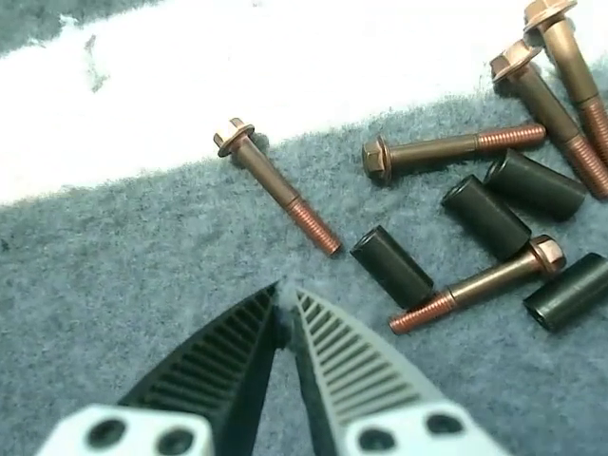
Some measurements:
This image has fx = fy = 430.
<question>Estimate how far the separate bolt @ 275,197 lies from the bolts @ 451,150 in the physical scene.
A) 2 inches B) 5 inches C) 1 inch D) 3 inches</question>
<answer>D</answer>
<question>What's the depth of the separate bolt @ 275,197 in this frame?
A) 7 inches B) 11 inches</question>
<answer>A</answer>
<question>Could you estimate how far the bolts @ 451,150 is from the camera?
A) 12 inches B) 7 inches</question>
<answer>B</answer>
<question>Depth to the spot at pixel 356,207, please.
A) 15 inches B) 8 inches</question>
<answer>B</answer>
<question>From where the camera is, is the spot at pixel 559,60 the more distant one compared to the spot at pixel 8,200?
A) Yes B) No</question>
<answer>B</answer>
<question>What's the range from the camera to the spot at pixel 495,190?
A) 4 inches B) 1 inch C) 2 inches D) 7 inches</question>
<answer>D</answer>
